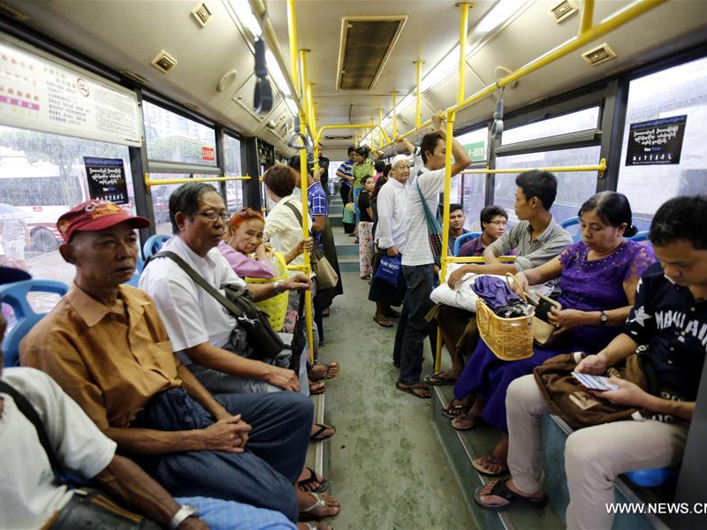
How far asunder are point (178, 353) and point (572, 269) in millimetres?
2263

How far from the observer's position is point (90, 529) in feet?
3.26

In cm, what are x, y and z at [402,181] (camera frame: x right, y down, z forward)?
(49, -84, 368)

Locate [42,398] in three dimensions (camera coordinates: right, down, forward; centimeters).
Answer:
(-90, 39, 103)

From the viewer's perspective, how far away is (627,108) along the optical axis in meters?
2.97

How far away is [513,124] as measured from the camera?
4455mm

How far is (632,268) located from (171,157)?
3.89 meters

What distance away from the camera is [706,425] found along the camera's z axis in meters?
1.22

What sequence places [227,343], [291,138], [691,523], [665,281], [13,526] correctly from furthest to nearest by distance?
[291,138]
[227,343]
[665,281]
[691,523]
[13,526]

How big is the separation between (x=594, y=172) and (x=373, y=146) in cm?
608

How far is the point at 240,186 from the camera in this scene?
6755 millimetres

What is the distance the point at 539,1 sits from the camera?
2.59 meters

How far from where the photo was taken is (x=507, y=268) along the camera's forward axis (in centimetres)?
264

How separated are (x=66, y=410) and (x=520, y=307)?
6.70ft

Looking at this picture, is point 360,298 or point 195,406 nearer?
point 195,406

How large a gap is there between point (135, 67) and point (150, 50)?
0.19 m

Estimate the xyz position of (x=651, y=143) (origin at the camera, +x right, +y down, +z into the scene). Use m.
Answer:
(2.18, -0.89, 2.73)

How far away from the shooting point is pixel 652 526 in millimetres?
1280

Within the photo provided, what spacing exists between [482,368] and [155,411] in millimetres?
1750

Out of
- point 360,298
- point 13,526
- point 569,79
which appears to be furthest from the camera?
point 360,298

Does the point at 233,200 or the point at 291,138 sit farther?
the point at 233,200

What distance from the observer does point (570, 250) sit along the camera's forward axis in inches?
91.8

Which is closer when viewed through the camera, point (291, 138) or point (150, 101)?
point (291, 138)
